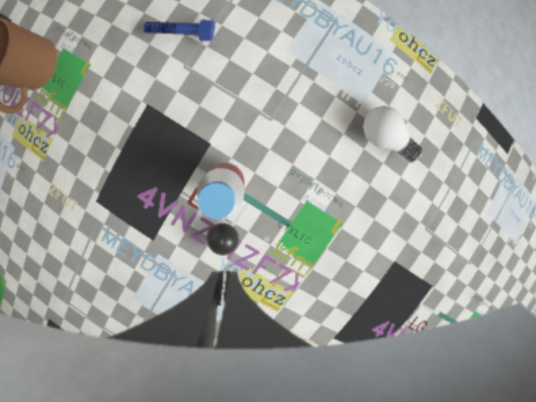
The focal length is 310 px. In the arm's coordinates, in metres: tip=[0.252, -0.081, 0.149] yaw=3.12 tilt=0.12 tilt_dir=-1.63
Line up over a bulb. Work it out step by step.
Bulb: at (390, 133)
Where the gripper would land: (237, 199)
Error right in the image ≈ 0.170 m
Error up in the image ≈ 0.062 m
Image right, in the arm's axes = (cos(yaw), sin(yaw)) = (cos(3.12), sin(3.12)) = (-1.000, 0.022)
Image up, in the arm's axes = (-sin(yaw), cos(yaw)) = (-0.022, -1.000)
Move = error right × image right + error up × image up = 0.170 × (-1.000, 0.022) + 0.062 × (-0.022, -1.000) = (-0.171, -0.058) m
New position = tip + move = (0.252, -0.081) + (-0.171, -0.058) = (0.081, -0.139) m
Length of the move = √((-0.171)² + (-0.058)²) = 0.181 m
Already lined up (within 0.02 m)? 0.181 ≥ 0.02, so no
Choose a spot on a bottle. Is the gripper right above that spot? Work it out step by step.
Bottle: at (219, 192)
Where the gripper would land: (237, 199)
Error right in the image ≈ -0.013 m
Error up in the image ≈ 0.011 m
Image right, in the arm's axes = (cos(yaw), sin(yaw)) = (cos(3.12), sin(3.12)) = (-1.000, 0.022)
Image up, in the arm's axes = (-sin(yaw), cos(yaw)) = (-0.022, -1.000)
Move = error right × image right + error up × image up = -0.013 × (-1.000, 0.022) + 0.011 × (-0.022, -1.000) = (0.013, -0.011) m
New position = tip + move = (0.252, -0.081) + (0.013, -0.011) = (0.265, -0.092) m
Length of the move = √(0.013² + (-0.011)²) = 0.017 m
Lined up (within 0.02 m)? 0.017 < 0.02, so yes
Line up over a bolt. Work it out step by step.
Bolt: at (183, 29)
Where the gripper would land: (237, 199)
Error right in the image ≈ -0.065 m
Error up in the image ≈ 0.188 m
Image right, in the arm's axes = (cos(yaw), sin(yaw)) = (cos(3.12), sin(3.12)) = (-1.000, 0.022)
Image up, in the arm's axes = (-sin(yaw), cos(yaw)) = (-0.022, -1.000)
Move = error right × image right + error up × image up = -0.065 × (-1.000, 0.022) + 0.188 × (-0.022, -1.000) = (0.061, -0.189) m
New position = tip + move = (0.252, -0.081) + (0.061, -0.189) = (0.313, -0.270) m
Length of the move = √(0.061² + (-0.189)²) = 0.199 m
Already lined up (within 0.02 m)? 0.199 ≥ 0.02, so no
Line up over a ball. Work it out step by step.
Ball: at (222, 238)
Where the gripper would land: (237, 199)
Error right in the image ≈ -0.019 m
Error up in the image ≈ -0.057 m
Image right, in the arm's axes = (cos(yaw), sin(yaw)) = (cos(3.12), sin(3.12)) = (-1.000, 0.022)
Image up, in the arm's axes = (-sin(yaw), cos(yaw)) = (-0.022, -1.000)
Move = error right × image right + error up × image up = -0.019 × (-1.000, 0.022) + (-0.057) × (-0.022, -1.000) = (0.020, 0.057) m
New position = tip + move = (0.252, -0.081) + (0.020, 0.057) = (0.272, -0.024) m
Length of the move = √(0.020² + 0.057²) = 0.060 m
Already lined up (within 0.02 m)? 0.060 ≥ 0.02, so no
